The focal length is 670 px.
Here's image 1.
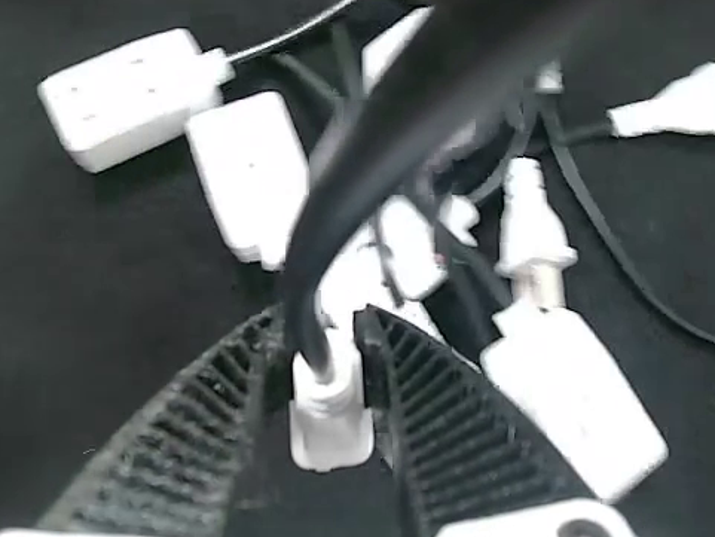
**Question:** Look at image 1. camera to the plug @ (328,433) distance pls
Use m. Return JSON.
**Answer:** {"estimate_m": 0.125}

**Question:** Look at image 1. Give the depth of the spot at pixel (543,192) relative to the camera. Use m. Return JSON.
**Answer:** {"estimate_m": 0.225}

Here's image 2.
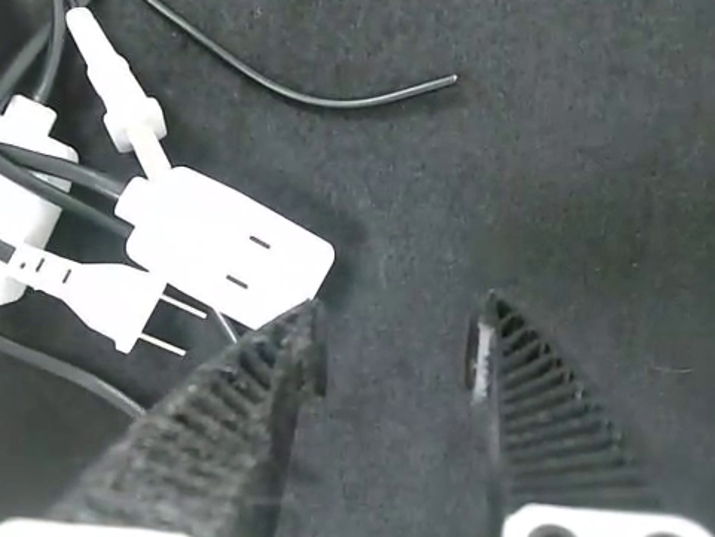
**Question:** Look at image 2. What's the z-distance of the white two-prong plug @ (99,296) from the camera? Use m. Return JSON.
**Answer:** {"estimate_m": 0.185}

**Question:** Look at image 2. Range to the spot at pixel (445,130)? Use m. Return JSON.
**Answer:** {"estimate_m": 0.193}

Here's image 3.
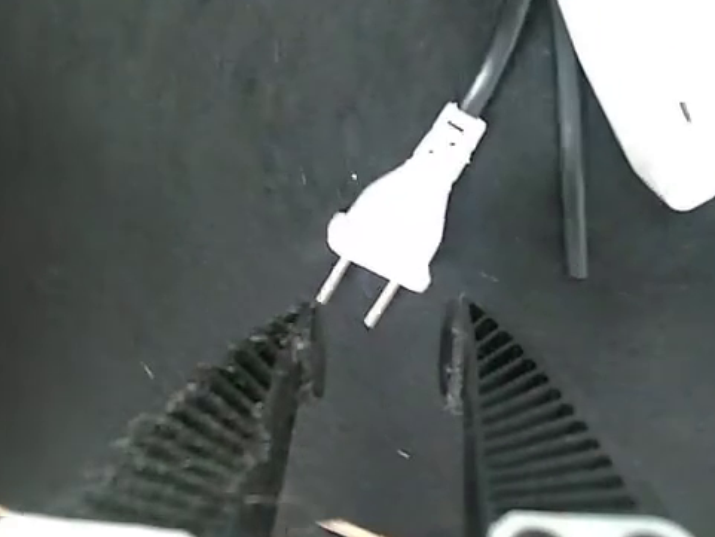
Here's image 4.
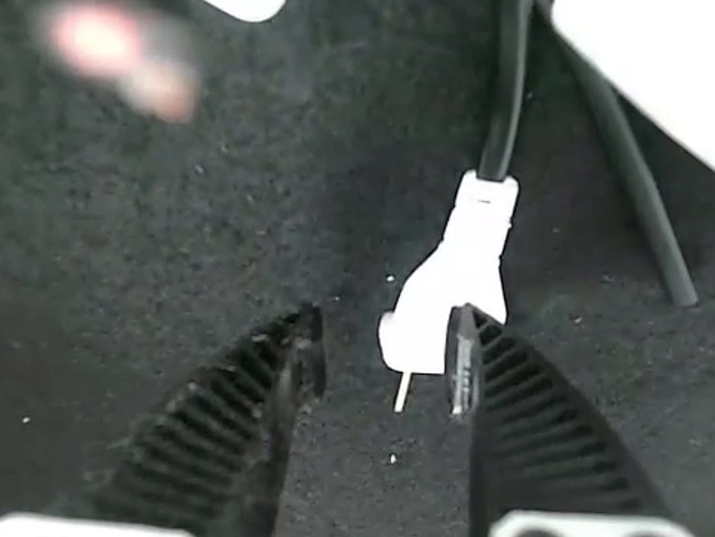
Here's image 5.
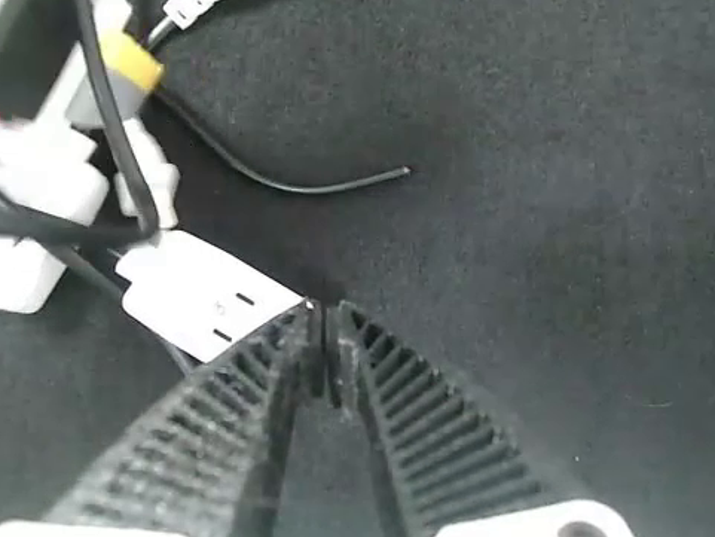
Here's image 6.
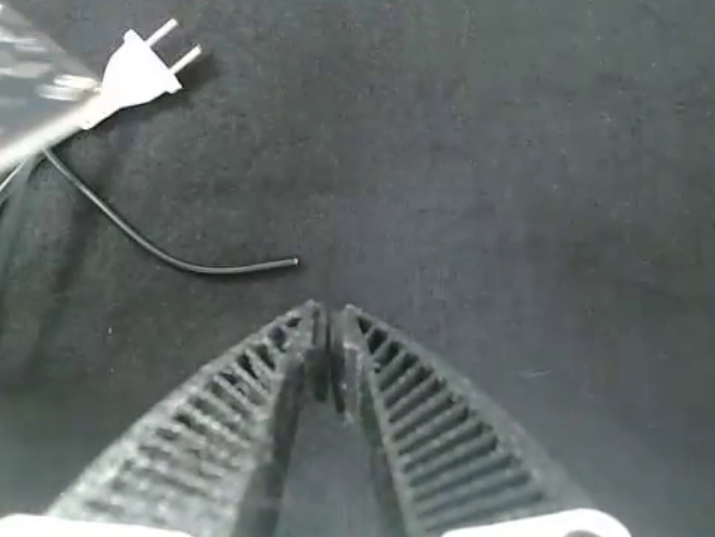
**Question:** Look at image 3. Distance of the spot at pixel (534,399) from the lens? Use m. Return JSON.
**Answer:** {"estimate_m": 0.102}

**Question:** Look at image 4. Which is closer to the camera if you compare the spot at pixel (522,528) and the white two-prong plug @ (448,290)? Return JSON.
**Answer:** {"estimate": "spot at pixel (522,528)"}

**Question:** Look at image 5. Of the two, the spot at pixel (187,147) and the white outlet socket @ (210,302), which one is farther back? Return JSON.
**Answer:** {"estimate": "spot at pixel (187,147)"}

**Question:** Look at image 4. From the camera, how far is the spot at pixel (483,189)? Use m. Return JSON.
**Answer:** {"estimate_m": 0.108}

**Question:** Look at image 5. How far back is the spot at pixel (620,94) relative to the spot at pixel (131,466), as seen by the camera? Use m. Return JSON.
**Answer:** {"estimate_m": 0.126}

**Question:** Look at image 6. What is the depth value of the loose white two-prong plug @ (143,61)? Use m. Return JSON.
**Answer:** {"estimate_m": 0.247}

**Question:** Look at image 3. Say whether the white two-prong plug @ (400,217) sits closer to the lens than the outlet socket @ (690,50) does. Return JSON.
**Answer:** {"estimate": false}

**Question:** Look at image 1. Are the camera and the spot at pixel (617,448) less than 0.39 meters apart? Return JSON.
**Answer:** {"estimate": true}

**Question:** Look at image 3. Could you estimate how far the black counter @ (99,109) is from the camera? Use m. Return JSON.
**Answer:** {"estimate_m": 0.144}

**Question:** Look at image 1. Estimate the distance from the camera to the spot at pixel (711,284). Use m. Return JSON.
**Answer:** {"estimate_m": 0.222}

